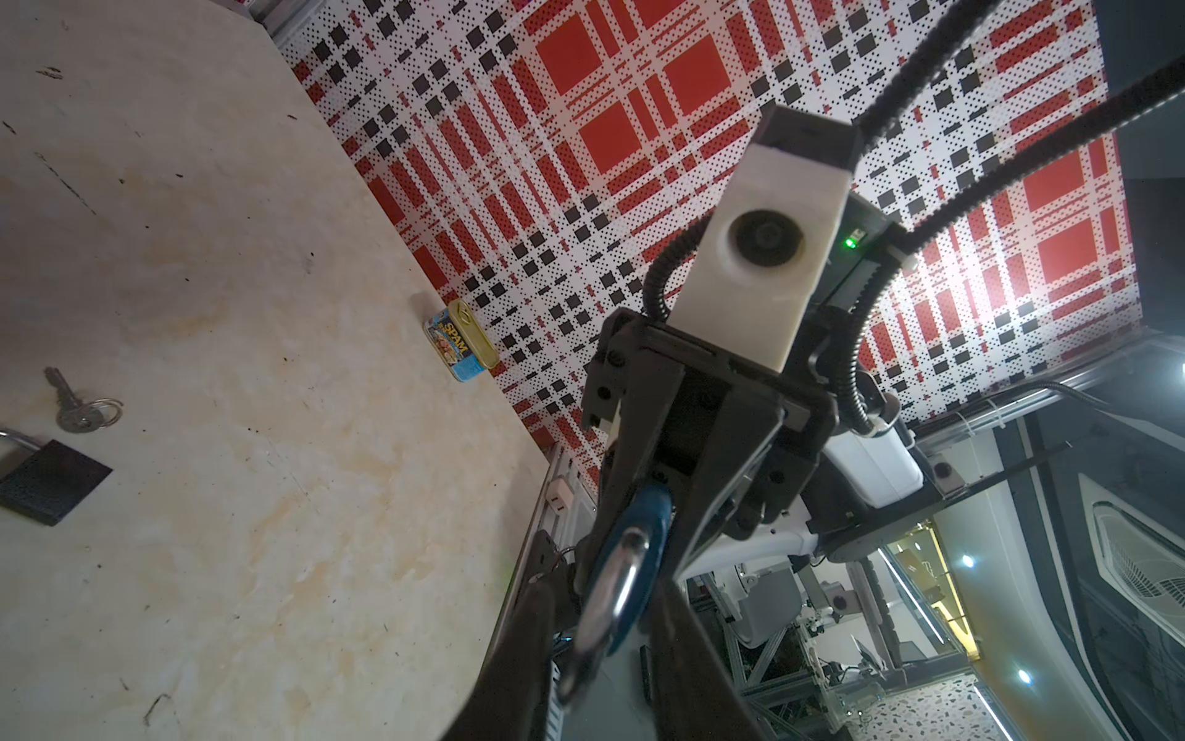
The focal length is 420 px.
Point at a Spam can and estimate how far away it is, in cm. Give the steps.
Position in the image: (454, 333)
Endpoints: (440, 355), (481, 328)
Size in pixels = √((481 − 440)² + (355 − 328)²) = 49 px
True size ≈ 6.4 cm
Depth = focal length × true size ÷ size in pixels = 420 × 6.4 ÷ 49 = 54.9 cm
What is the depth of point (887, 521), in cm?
39.6
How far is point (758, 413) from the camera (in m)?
0.150
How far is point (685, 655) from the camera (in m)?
0.070
